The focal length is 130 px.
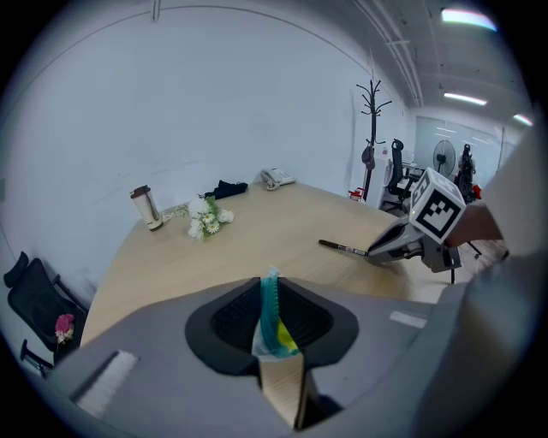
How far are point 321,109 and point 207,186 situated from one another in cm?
113.3

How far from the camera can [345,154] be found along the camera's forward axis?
126.6 cm

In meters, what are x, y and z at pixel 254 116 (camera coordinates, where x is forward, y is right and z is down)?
(0.688, -0.112, -0.635)

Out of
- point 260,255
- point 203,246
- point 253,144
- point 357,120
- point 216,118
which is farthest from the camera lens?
point 357,120

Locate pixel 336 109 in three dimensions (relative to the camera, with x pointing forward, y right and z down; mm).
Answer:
(977, 627, -1063)

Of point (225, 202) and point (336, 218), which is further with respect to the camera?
point (225, 202)

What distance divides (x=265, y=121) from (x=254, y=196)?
53.2cm

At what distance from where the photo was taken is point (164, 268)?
0.27m

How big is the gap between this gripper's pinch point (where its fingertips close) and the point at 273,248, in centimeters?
20.9

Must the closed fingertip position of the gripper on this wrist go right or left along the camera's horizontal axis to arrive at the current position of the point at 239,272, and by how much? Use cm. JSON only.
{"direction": "left", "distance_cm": 8.0}

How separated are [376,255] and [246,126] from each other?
0.88 m

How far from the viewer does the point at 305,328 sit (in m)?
0.07

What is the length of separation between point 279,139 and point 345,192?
1145 millimetres

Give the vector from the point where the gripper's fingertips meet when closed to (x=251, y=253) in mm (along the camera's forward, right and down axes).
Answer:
(198, -60, 37)

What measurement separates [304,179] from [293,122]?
0.47 metres

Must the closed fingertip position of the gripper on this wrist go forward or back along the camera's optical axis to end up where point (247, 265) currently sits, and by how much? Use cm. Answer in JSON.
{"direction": "forward", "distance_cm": 16.7}

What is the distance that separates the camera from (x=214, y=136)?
62.8 centimetres

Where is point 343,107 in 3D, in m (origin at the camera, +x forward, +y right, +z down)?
(1.017, 0.758, -1.172)

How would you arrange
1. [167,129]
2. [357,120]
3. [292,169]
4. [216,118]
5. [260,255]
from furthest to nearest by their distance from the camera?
1. [357,120]
2. [292,169]
3. [216,118]
4. [167,129]
5. [260,255]

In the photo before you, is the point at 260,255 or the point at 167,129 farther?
the point at 167,129

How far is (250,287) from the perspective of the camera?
3.75 inches

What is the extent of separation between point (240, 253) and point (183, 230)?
278mm

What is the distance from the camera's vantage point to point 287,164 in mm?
947

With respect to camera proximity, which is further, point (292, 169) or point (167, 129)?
point (292, 169)

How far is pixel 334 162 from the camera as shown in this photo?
3.980 feet

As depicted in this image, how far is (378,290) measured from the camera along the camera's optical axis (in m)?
0.18

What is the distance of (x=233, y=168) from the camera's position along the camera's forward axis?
0.76 metres
